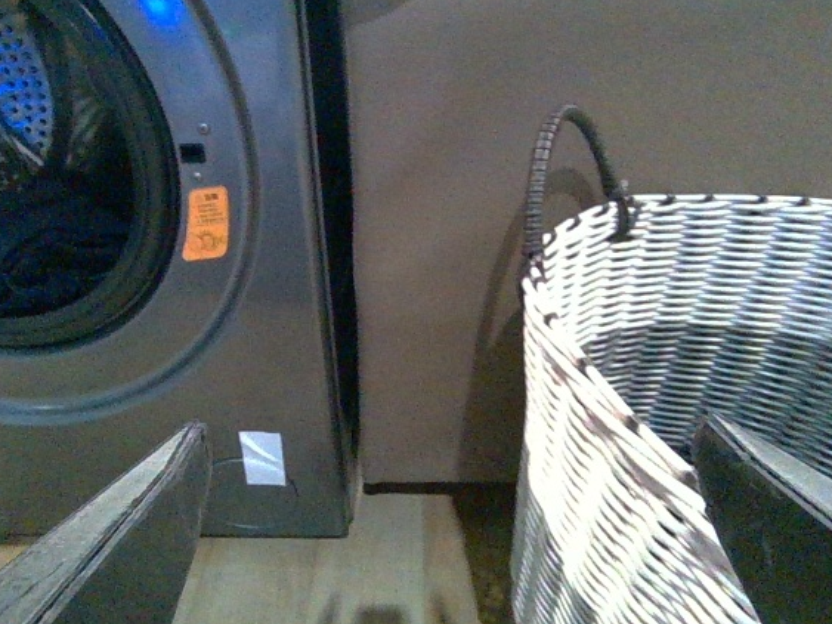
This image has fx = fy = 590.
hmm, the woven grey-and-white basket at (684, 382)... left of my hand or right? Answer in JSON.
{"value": "right"}
